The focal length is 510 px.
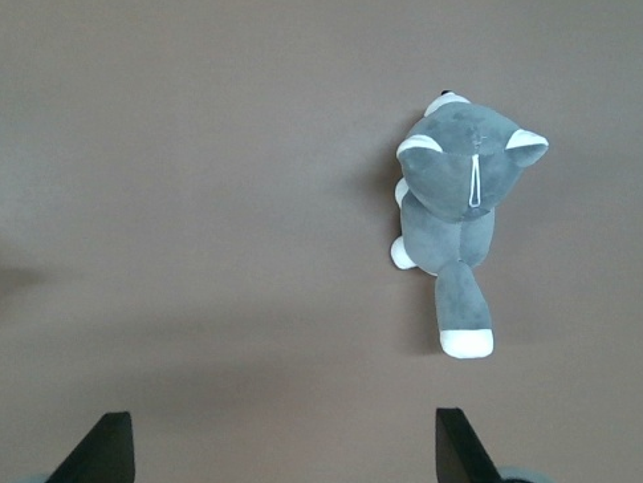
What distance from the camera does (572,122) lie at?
61.9cm

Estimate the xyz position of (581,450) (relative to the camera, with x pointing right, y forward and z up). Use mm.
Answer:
(324, 641, -260)

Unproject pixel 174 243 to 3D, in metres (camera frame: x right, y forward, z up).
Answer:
(-0.178, 0.619, -0.002)

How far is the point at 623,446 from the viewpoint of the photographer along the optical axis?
2.104 ft

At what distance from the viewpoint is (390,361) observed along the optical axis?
632 millimetres

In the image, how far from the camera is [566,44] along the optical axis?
0.614 m

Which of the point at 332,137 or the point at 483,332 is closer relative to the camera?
the point at 483,332

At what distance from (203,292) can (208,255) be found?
0.046m

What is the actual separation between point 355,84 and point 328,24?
79 millimetres

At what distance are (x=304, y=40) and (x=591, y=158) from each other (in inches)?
14.87

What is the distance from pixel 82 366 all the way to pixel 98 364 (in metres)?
0.020

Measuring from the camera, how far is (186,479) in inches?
25.01

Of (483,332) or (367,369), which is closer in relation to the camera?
(483,332)

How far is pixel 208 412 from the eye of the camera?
631mm

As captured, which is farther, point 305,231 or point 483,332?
point 305,231

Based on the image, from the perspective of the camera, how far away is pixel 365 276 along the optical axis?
62.5cm

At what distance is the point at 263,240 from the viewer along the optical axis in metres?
0.621

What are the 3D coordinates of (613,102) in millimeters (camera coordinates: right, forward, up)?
(355, 619, 169)

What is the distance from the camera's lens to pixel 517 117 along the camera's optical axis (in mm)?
618

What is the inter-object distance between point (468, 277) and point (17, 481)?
59.5cm

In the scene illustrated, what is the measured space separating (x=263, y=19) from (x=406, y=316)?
1.305 ft
